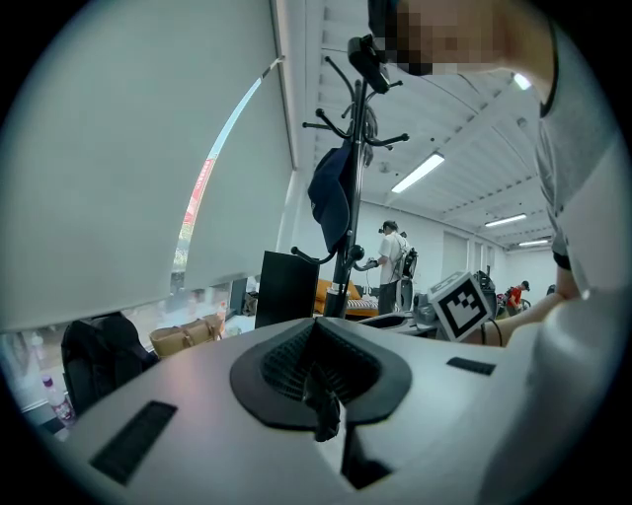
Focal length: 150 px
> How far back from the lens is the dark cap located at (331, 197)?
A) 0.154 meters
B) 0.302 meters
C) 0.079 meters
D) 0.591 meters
B)
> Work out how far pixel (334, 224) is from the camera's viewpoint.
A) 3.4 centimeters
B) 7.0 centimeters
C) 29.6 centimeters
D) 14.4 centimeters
C)
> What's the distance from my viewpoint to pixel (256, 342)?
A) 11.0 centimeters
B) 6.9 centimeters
B)
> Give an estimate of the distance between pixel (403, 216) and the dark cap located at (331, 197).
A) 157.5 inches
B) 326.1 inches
A)
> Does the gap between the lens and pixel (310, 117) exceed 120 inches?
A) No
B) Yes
A)
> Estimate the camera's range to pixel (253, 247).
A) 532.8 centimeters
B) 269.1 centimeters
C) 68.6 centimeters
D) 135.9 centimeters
D)
